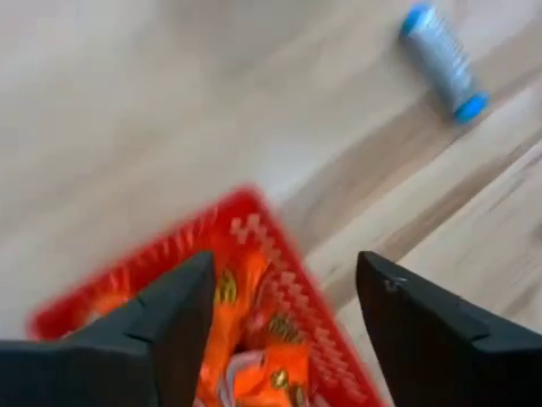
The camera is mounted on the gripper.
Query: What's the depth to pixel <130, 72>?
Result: 211 mm
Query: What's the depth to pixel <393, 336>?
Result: 83 mm
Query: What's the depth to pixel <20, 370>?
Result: 34 mm
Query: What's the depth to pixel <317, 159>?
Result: 248 mm
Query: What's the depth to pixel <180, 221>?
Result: 215 mm
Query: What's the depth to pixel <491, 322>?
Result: 65 mm
